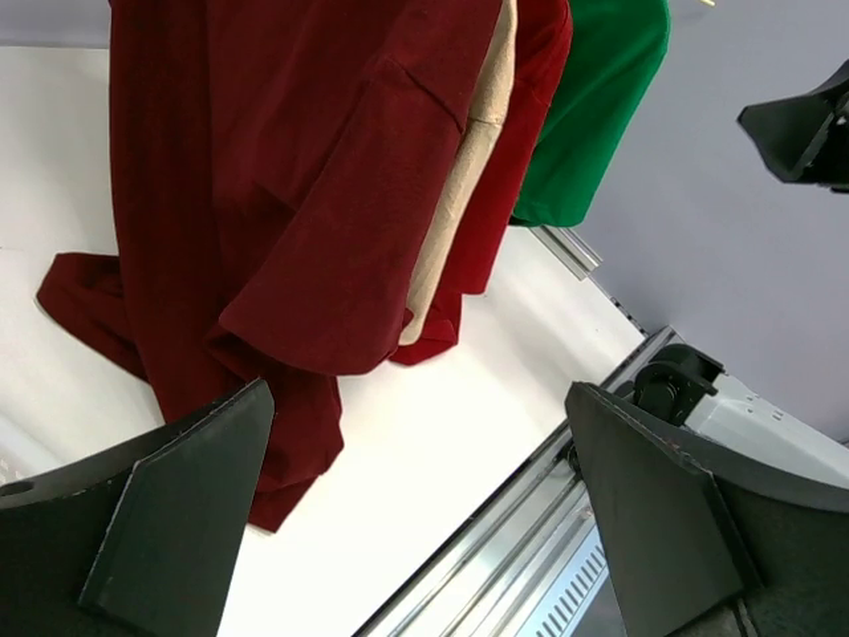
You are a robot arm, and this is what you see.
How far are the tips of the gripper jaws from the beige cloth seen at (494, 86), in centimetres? Looks like 21.9 centimetres.
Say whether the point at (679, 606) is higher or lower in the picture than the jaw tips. The point at (679, 606) is lower in the picture.
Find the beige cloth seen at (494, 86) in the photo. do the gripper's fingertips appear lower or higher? The gripper's fingertips are lower in the photo.
